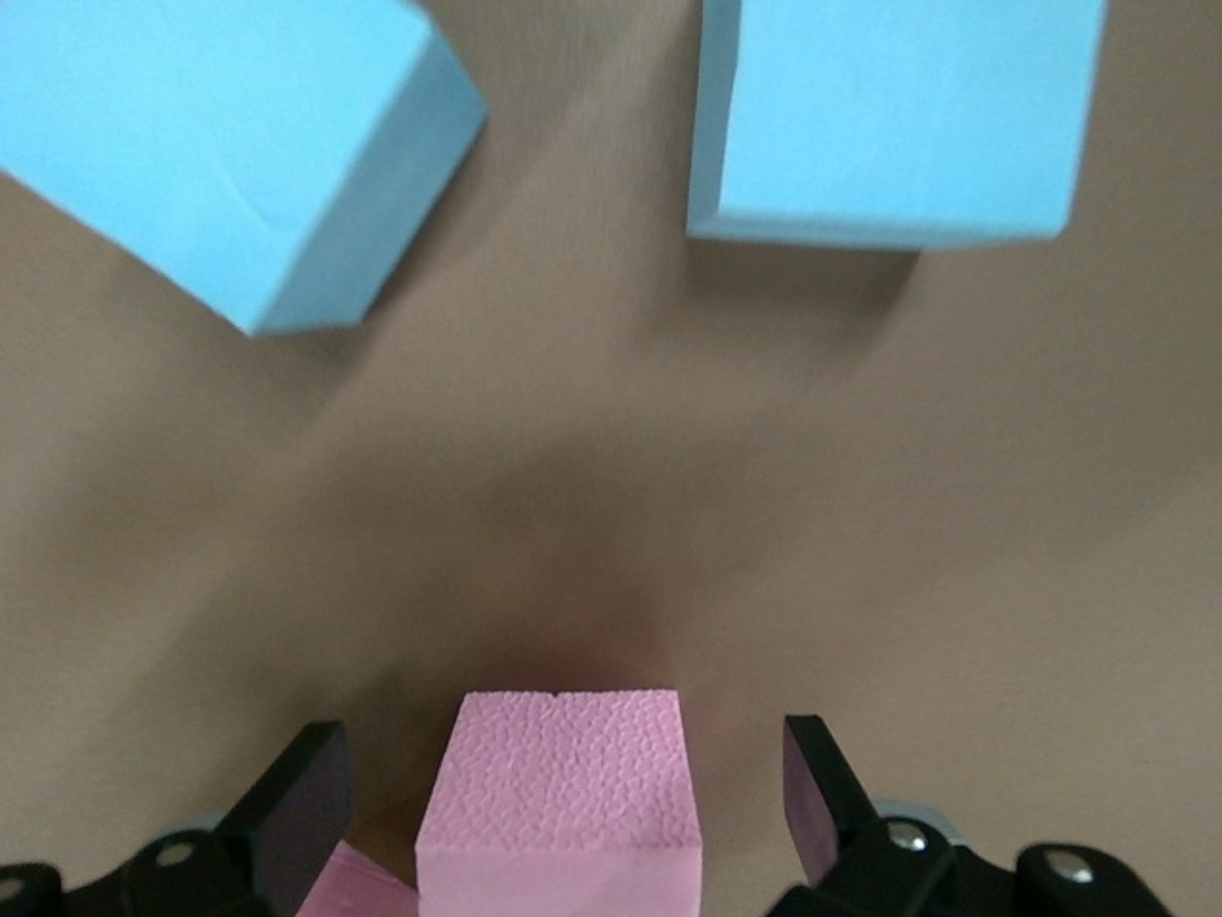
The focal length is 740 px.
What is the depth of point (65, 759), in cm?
21.4
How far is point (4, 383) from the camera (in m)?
0.188
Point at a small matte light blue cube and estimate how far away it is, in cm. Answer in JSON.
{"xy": [863, 123], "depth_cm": 12.1}
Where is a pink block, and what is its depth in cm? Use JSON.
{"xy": [562, 807], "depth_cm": 16.4}
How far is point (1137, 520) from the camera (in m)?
0.200
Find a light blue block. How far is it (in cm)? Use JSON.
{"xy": [264, 148], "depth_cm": 12.1}
